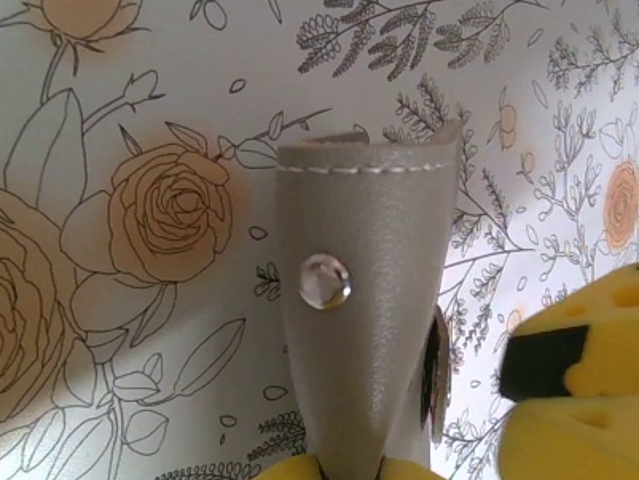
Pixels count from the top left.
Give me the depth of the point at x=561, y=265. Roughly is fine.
23 cm
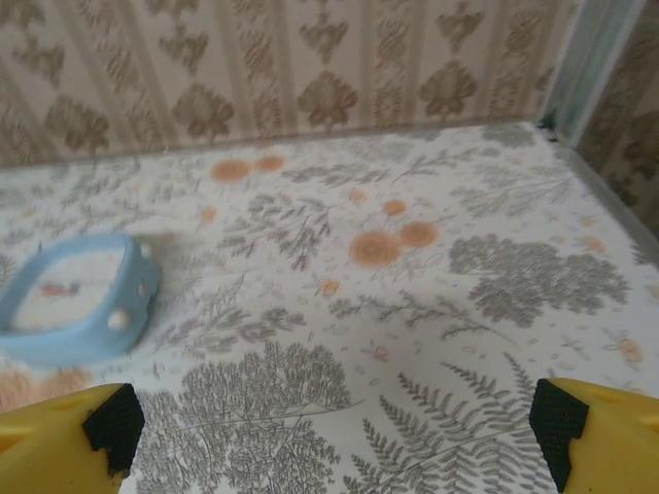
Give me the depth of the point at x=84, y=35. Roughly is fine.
38 cm
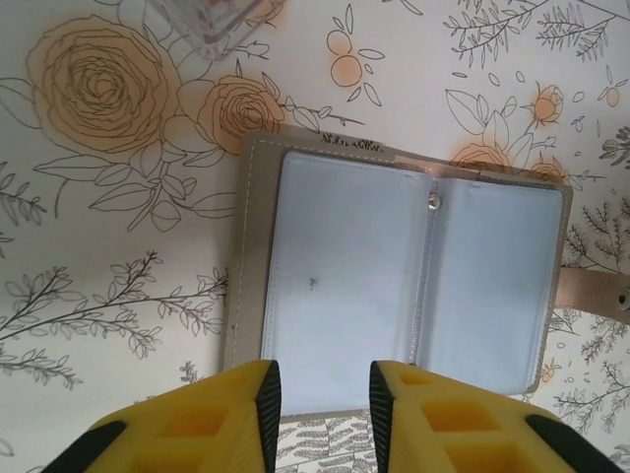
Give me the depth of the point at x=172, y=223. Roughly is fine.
13 cm
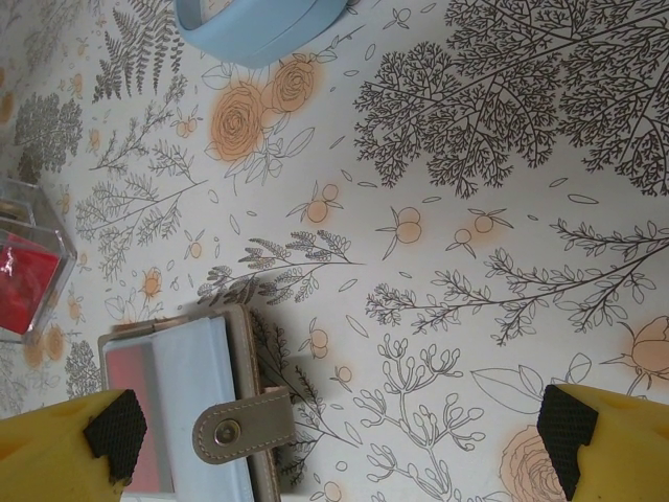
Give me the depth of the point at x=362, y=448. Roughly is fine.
18 cm
